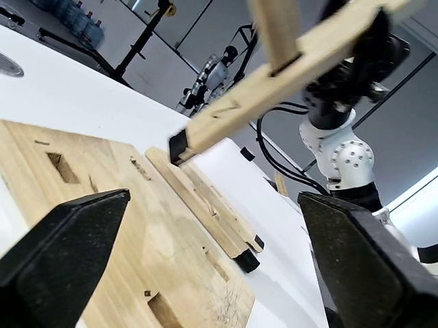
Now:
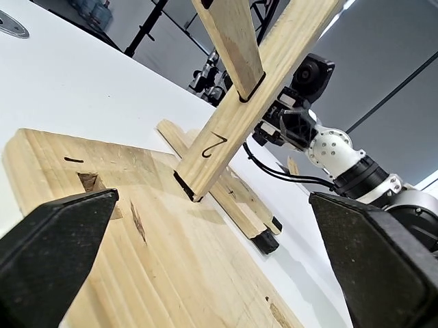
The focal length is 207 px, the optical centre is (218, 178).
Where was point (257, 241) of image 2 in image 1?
[238, 261]
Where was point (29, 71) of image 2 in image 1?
[23, 111]
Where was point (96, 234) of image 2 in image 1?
on the gripper
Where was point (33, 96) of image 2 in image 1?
hidden
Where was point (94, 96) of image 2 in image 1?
[84, 129]
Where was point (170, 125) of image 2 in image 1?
[156, 153]
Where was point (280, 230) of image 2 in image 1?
[262, 248]
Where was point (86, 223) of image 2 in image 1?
on the gripper
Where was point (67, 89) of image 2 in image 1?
[59, 126]
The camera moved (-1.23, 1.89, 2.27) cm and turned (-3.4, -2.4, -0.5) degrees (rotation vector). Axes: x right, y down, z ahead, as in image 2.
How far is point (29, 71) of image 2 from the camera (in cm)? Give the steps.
Same point in image 1: (23, 111)
Lens distortion: small
Corrected for the turn = (23, 111) rotated by (3.4, 2.4, 0.5) degrees = (36, 98)
Disparity in y = 98 - 71 = 27 px
Pixels from centre = 98 - 178 = -80 px
Depth = (focal length * move down - pixels from centre * move ahead) / disparity = (207 * 1.89 - (-80) * 2.27) / 27 = (391.23 - (-181.6)) / 27 = 572.83 / 27 = 21.2 cm
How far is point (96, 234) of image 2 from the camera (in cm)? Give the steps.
Same point in image 1: it moves with the camera, so can't triangulate
Depth ≈ 8.0 cm
